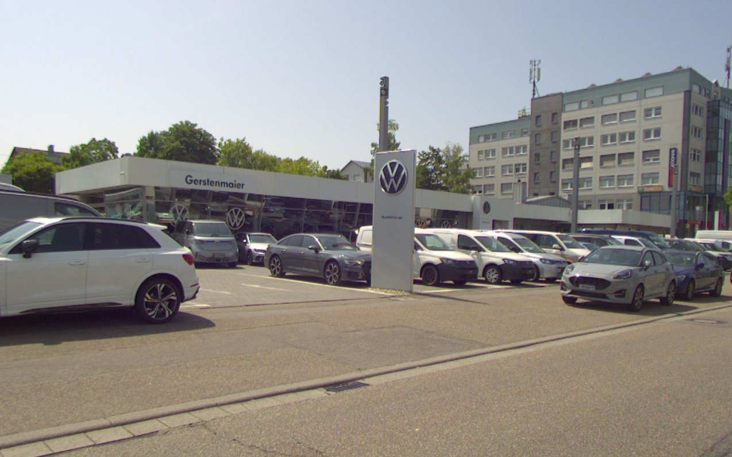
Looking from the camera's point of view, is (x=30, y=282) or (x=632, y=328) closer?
(x=30, y=282)

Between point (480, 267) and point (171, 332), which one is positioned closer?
point (171, 332)

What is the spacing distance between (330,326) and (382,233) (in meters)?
6.77

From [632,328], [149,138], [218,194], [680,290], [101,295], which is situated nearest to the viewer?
[101,295]

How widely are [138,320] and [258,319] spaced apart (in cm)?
197

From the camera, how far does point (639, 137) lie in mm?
83846

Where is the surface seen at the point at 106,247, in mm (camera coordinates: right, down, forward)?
(-3833, 272, 8102)

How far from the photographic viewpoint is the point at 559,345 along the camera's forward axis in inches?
353

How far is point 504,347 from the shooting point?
872 centimetres

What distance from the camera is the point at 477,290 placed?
16.7 metres

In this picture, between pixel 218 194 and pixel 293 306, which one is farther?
pixel 218 194

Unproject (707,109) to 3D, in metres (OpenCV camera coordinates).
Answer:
(46.05, -15.39, 82.34)

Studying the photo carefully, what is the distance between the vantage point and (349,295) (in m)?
13.8

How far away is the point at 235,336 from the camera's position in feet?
26.6

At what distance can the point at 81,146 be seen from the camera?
7456 centimetres

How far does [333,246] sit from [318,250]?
1.46 m

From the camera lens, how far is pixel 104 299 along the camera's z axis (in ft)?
26.5

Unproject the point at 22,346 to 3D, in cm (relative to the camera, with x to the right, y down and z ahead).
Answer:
(-424, 139, 666)

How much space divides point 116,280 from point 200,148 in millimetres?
70953

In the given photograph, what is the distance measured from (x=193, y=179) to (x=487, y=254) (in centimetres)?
1340

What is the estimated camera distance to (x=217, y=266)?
2285 cm

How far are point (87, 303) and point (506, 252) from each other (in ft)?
48.1

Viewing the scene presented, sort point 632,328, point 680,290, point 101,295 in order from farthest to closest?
1. point 680,290
2. point 632,328
3. point 101,295
